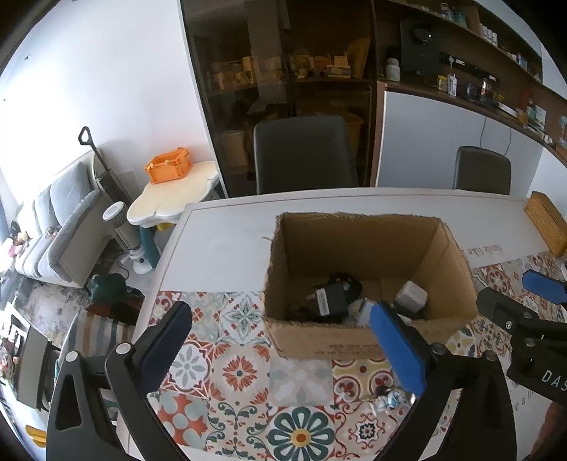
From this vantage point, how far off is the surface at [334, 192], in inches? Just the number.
22.0
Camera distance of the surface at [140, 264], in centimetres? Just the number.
138.7
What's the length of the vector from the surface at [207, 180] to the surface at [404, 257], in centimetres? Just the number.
116.1
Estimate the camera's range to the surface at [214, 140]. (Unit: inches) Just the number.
39.8
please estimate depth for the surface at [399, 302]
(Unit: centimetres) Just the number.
29.1
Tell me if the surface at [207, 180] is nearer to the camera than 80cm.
no
